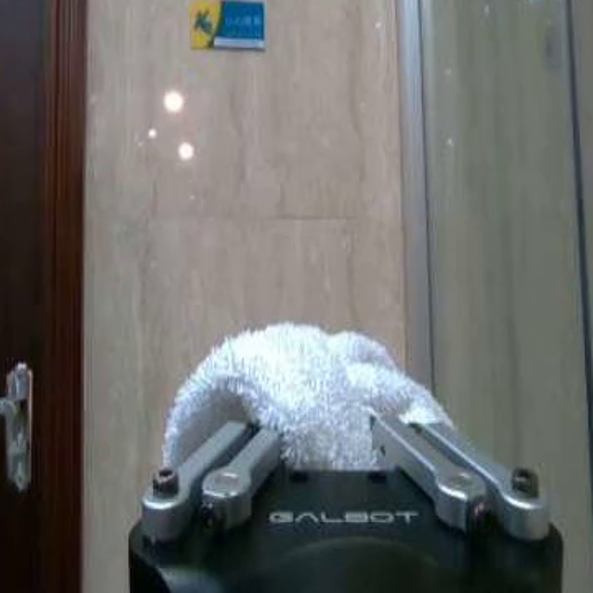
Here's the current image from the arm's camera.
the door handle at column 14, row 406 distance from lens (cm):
85
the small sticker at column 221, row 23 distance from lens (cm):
88
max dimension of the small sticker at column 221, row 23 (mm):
121
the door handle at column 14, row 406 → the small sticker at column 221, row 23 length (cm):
57
